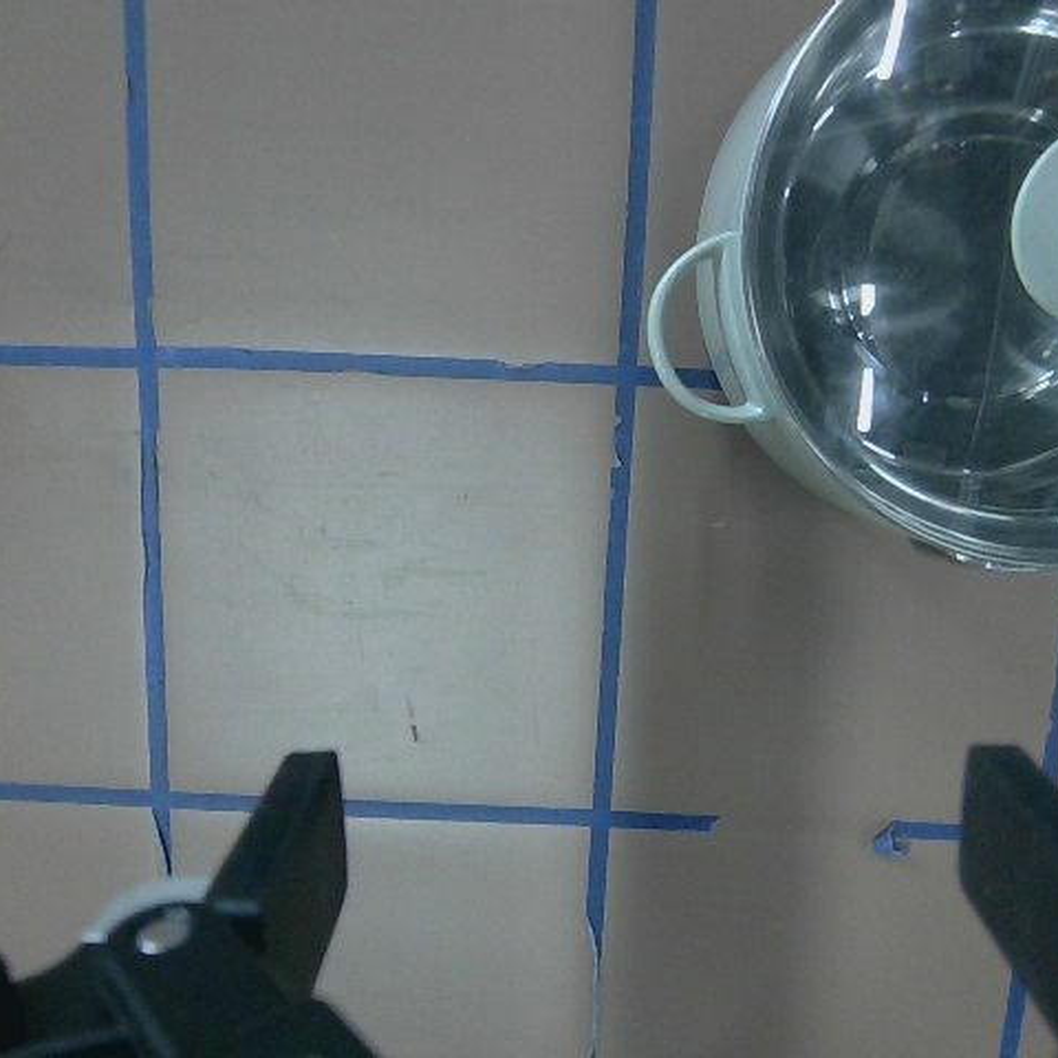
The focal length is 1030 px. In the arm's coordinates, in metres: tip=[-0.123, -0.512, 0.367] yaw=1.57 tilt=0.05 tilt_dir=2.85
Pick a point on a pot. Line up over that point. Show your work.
Pot: pixel (977, 258)
Where the gripper would land: (605, 486)
Gap right in the picture ≈ 0.166 m
Gap up in the picture ≈ 0.105 m
Picture right, in the arm's axes = (cos(yaw), sin(yaw)) = (cos(1.57), sin(1.57)) = (0.001, 1.000)
Picture up, in the arm's axes = (-sin(yaw), cos(yaw)) = (-1.000, 0.001)
Move = gap right × picture right + gap up × picture up = 0.166 × (0.001, 1.000) + 0.105 × (-1.000, 0.001) = (-0.105, 0.166) m
Target = tip + move = (-0.123, -0.512) + (-0.105, 0.166) = (-0.228, -0.346) m
Distance to move = √((-0.105)² + 0.166²) = 0.196 m
Lined up before the move (within 0.02 m)? 0.196 ≥ 0.02, so no
